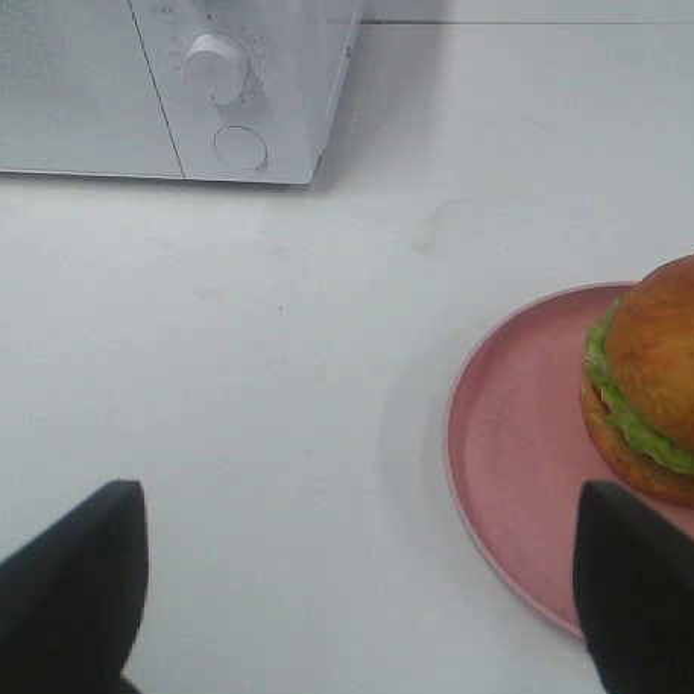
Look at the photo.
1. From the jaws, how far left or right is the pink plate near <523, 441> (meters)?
Right by 0.088 m
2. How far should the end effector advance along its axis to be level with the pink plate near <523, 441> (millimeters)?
245 mm
